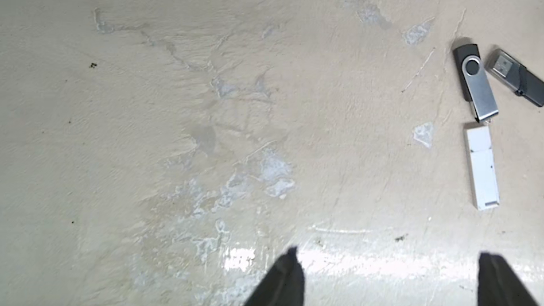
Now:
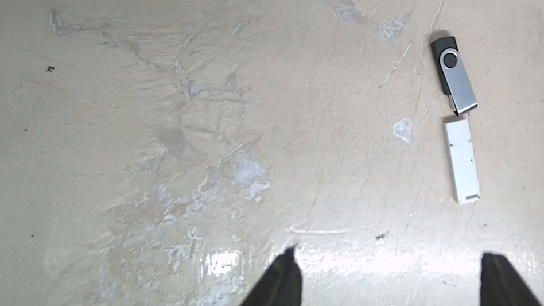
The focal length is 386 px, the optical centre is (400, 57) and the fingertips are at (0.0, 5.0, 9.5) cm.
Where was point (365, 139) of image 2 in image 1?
[387, 142]
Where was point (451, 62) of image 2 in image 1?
[473, 69]
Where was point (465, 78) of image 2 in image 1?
[486, 85]
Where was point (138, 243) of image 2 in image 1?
[169, 233]
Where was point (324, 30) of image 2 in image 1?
[349, 34]
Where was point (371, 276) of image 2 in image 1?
[390, 277]
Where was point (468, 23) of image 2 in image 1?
[490, 31]
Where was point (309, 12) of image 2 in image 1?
[335, 17]
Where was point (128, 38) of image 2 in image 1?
[165, 38]
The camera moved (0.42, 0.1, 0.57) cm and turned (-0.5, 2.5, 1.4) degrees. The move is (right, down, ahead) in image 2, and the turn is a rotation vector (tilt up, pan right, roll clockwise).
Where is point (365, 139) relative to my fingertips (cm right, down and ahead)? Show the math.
In image 1: (387, 142)
Lens distortion: small
Corrected for the turn = (387, 142) rotated by (0.5, -2.5, -1.4) degrees = (372, 139)
Shift in x = 372 - 365 = 7 px, too small to triangulate
Depth by eye ≈ 27.5 cm
Right of the camera ≈ -2.5 cm
Down from the camera ≈ 5.4 cm
Offset = (right, down, depth) - fingertips = (-2.5, 5.4, 27.5) - (0.0, 5.0, 9.5) = (-2.5, 0.4, 18.0) cm
If I closed now, would that point be between the fingertips? no
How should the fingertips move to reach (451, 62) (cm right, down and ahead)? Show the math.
In image 1: (473, 69)
Lens distortion: small
Corrected for the turn = (473, 69) rotated by (0.5, -2.5, -1.4) degrees = (456, 64)
Shift in x = 456 - 451 = 5 px, too small to triangulate
Depth by eye ≈ 28.4 cm
Right of the camera = (x - centre x) × depth / focal length = (451 - 400) × 28.4 / 386 = 3.8 cm
Down from the camera = (y - centre y) × depth / focal length = (62 - 57) × 28.4 / 386 = 0.4 cm
Offset = (right, down, depth) - fingertips = (3.8, 0.4, 28.4) - (0.0, 5.0, 9.5) = (3.8, -4.6, 18.9) cm
If I closed now, would that point be between the fingertips? no
